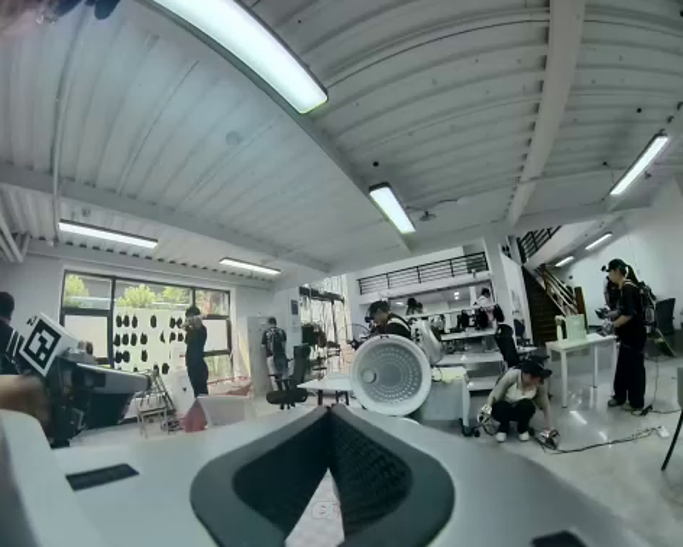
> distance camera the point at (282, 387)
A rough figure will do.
around 299 centimeters
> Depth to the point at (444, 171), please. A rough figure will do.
around 228 centimeters
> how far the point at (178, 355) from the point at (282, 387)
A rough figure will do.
around 243 centimeters
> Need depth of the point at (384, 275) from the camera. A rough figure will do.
around 471 centimeters
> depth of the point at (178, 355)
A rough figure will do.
around 352 centimeters
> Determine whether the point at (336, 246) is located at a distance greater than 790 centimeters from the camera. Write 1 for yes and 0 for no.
0
